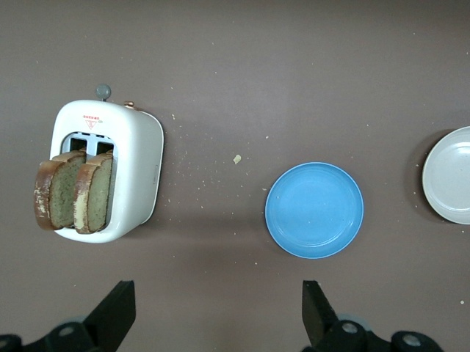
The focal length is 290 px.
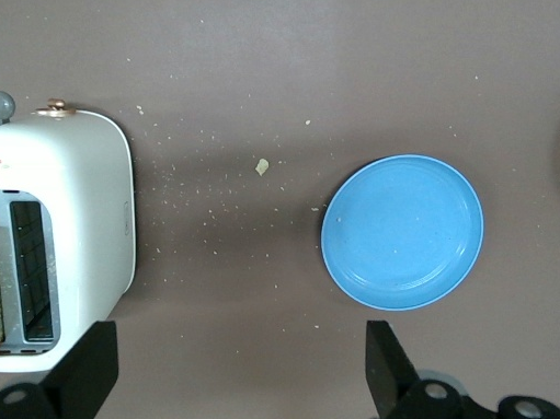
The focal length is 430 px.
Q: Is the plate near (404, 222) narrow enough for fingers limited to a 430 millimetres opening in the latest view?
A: yes
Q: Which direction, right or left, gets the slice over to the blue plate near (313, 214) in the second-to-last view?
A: right
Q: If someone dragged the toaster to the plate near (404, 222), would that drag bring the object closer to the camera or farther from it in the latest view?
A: farther
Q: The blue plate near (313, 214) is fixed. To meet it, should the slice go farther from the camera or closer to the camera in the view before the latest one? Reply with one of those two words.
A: farther
